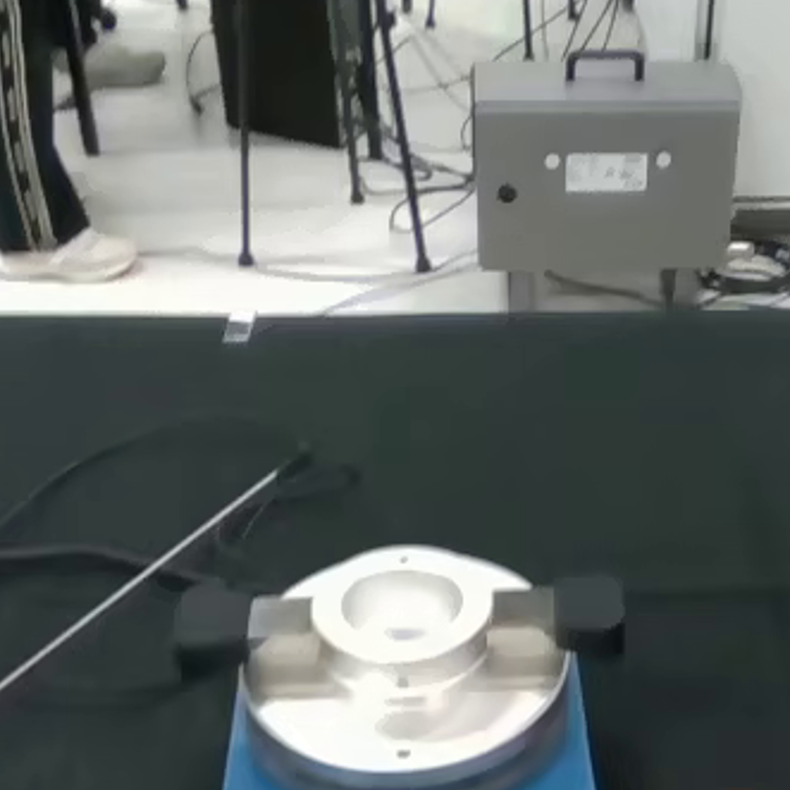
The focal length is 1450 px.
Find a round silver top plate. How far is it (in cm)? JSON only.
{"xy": [390, 695], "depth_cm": 59.9}
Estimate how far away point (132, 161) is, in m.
3.197
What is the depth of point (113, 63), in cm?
347.2
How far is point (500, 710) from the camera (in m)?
0.608
